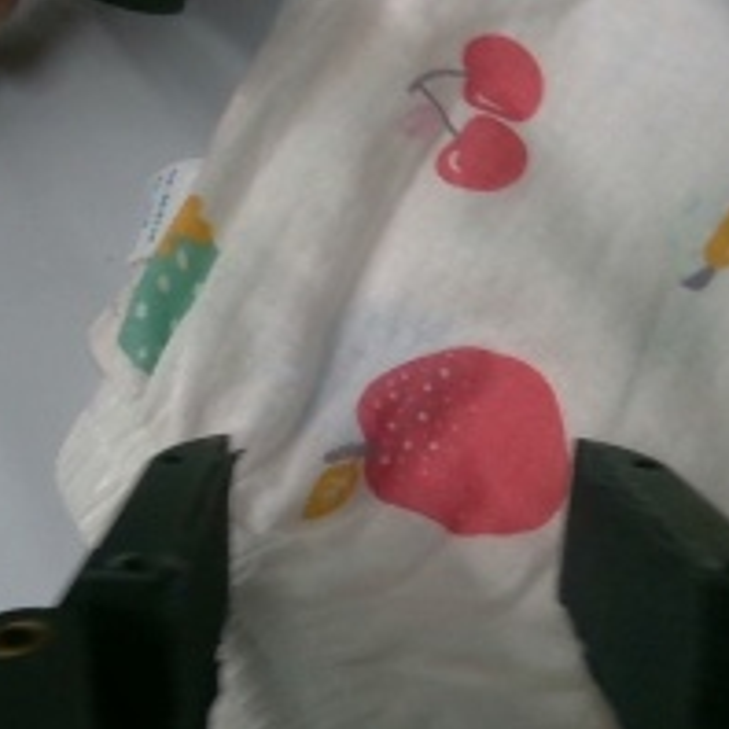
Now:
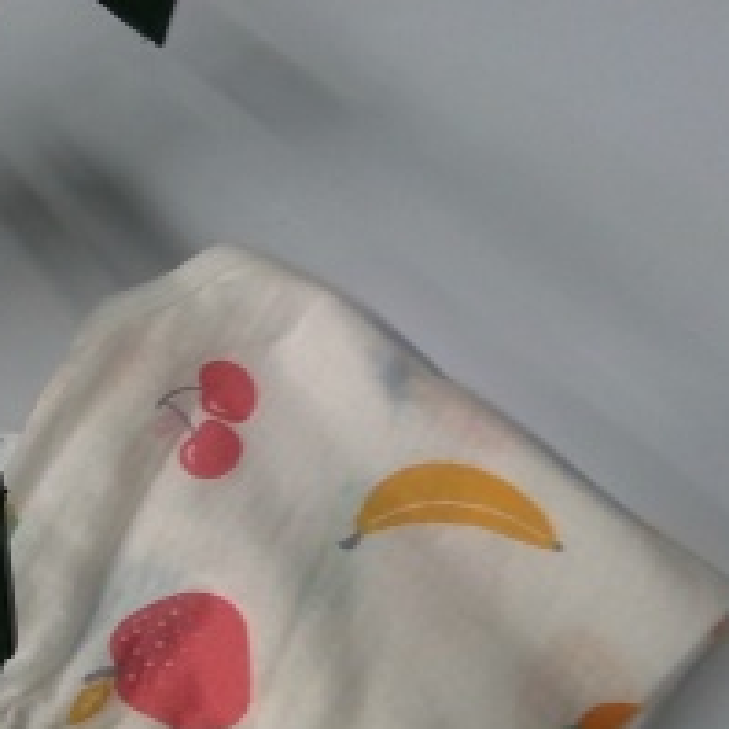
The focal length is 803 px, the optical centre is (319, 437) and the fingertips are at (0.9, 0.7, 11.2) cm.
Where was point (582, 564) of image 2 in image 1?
out of view
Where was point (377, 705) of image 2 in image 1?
out of view
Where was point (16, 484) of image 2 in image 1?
[213, 199]
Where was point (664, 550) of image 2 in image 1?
out of view
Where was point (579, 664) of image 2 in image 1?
out of view
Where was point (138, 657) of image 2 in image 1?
[393, 433]
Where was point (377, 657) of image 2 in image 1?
out of view
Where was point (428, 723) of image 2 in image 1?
out of view
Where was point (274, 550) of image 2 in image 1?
[596, 282]
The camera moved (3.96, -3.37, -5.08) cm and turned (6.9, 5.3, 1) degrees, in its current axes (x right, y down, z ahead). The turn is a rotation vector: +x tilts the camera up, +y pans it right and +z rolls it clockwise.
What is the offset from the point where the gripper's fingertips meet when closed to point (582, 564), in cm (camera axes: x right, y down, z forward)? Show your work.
Match in image 1: out of view, so can't triangulate
Estimated depth ~ 15.8 cm
Right of the camera = (x - centre x) * depth / focal length = (582 - 319) * 15.8 / 803 = 5.2 cm
Down from the camera = (y - centre y) * depth / focal length = (564 - 437) * 15.8 / 803 = 2.5 cm
Offset = (right, down, depth) - fingertips = (5.2, 2.5, 15.8) - (0.9, 0.7, 11.2) = (4.3, 1.8, 4.6) cm
Would closing now pinch that exact spot? no
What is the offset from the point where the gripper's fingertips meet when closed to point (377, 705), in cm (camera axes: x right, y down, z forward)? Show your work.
Match in image 1: out of view, so can't triangulate
Estimated depth ~ 16.4 cm
Right of the camera = (x - centre x) * depth / focal length = (377 - 319) * 16.4 / 803 = 1.2 cm
Down from the camera = (y - centre y) * depth / focal length = (705 - 437) * 16.4 / 803 = 5.5 cm
Offset = (right, down, depth) - fingertips = (1.2, 5.5, 16.4) - (0.9, 0.7, 11.2) = (0.3, 4.8, 5.2) cm
Would closing now pinch that exact spot? no
